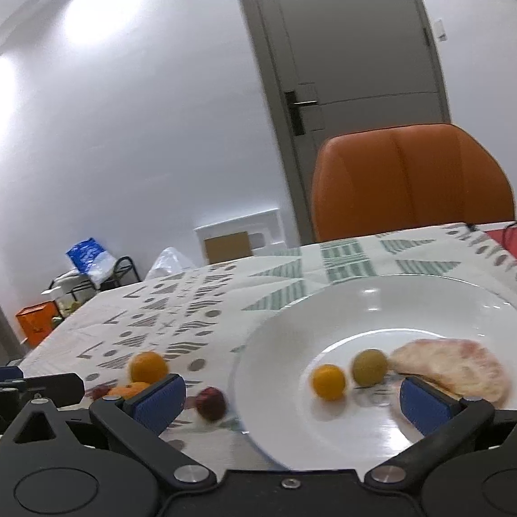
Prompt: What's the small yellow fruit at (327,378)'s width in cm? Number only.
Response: 2.4

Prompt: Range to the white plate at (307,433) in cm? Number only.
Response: 19.9

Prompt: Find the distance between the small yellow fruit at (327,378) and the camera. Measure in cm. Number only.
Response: 21.8

